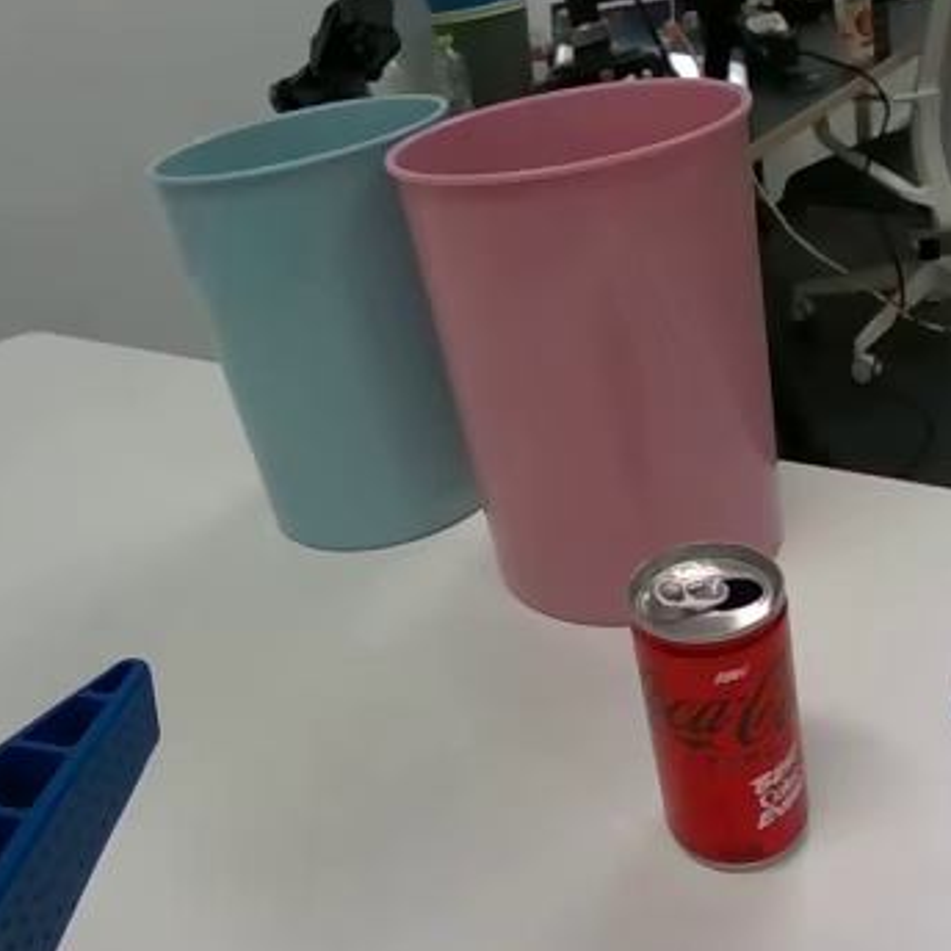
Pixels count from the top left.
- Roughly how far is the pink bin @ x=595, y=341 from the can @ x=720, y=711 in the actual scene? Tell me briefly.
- Roughly 16.2 centimeters in a straight line.
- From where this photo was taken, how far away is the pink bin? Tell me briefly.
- It's roughly 44.6 centimeters from the lens.
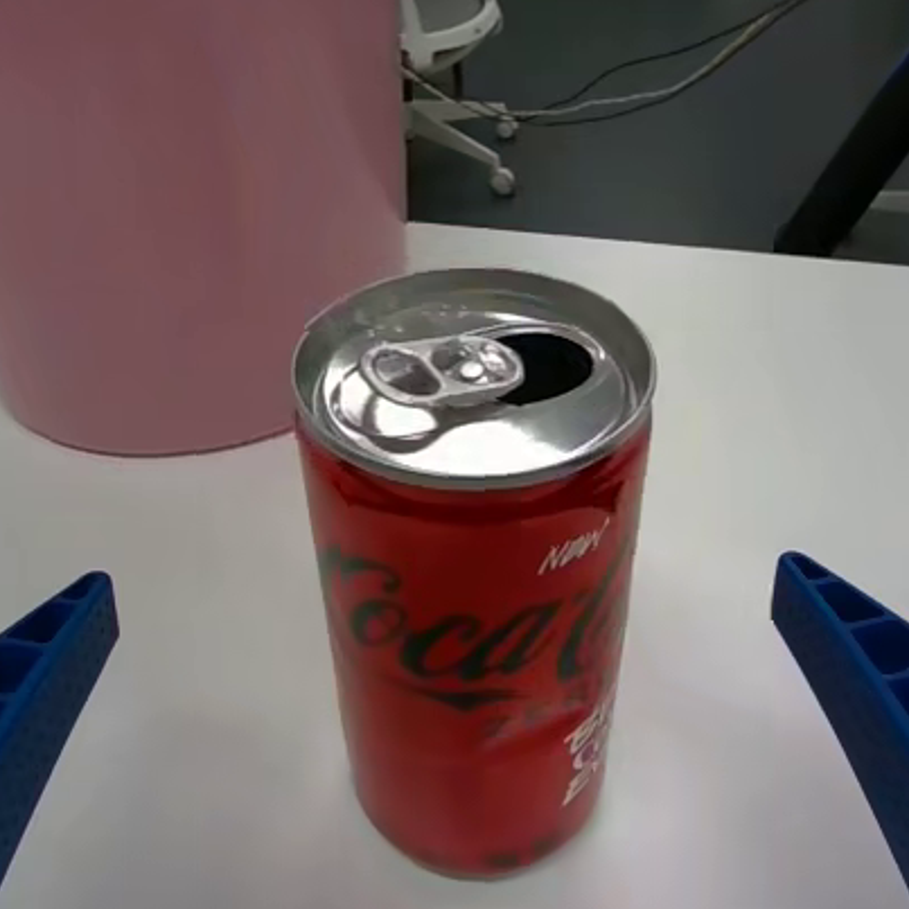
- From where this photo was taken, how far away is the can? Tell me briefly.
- It's roughly 11.6 centimeters from the lens.
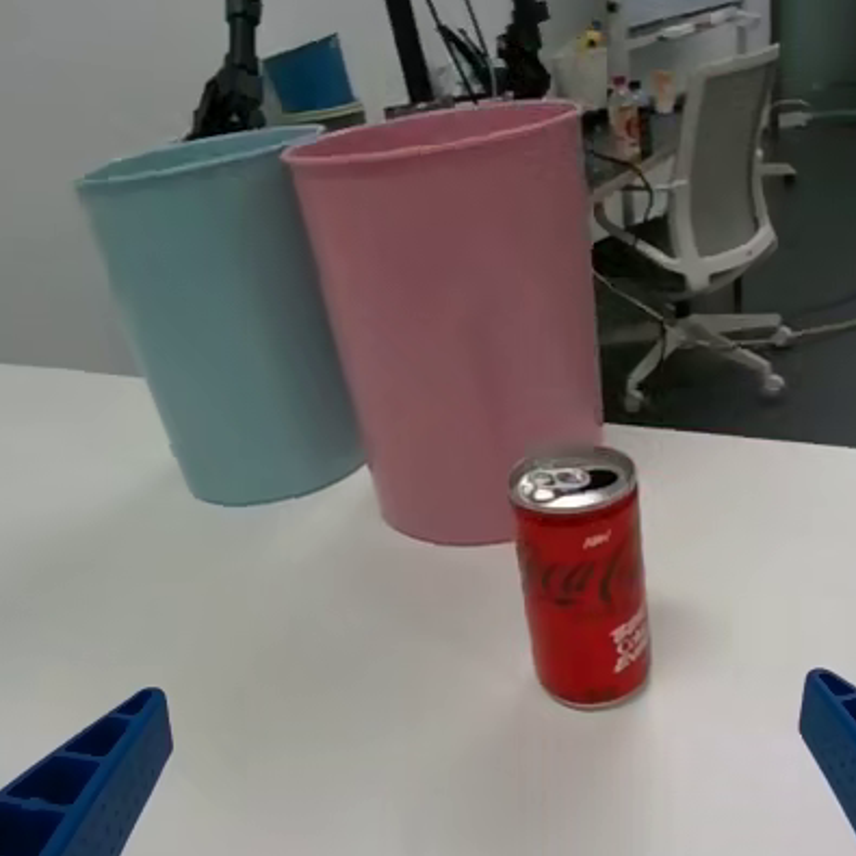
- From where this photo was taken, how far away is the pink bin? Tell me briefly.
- It's roughly 42.7 centimeters from the lens.
